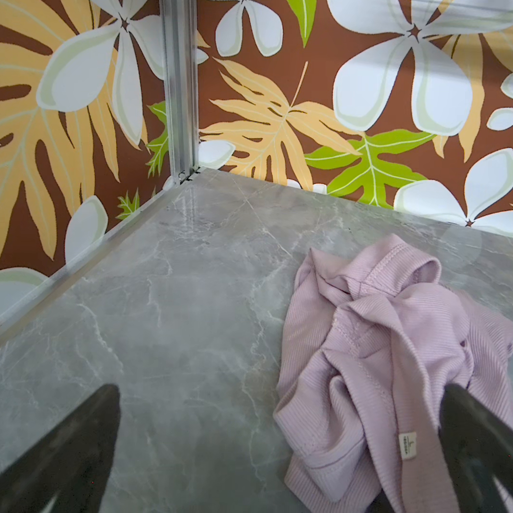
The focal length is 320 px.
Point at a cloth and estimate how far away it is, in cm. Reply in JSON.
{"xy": [383, 361], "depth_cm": 21.4}
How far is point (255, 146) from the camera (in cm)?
54.1
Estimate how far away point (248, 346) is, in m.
0.27
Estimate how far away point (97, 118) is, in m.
0.38
